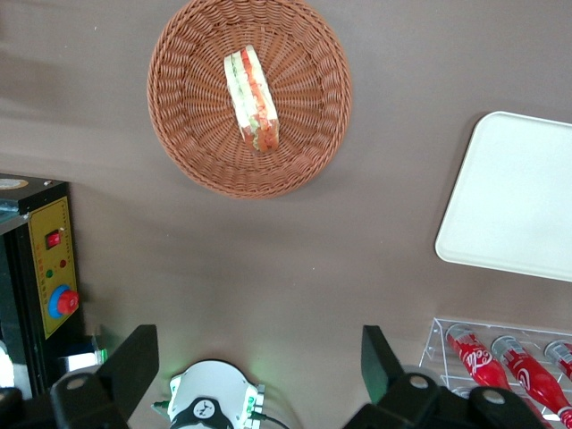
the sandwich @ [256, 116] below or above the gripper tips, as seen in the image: above
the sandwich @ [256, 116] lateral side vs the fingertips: left
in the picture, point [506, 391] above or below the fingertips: below
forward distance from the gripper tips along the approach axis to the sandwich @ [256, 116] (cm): 30.1
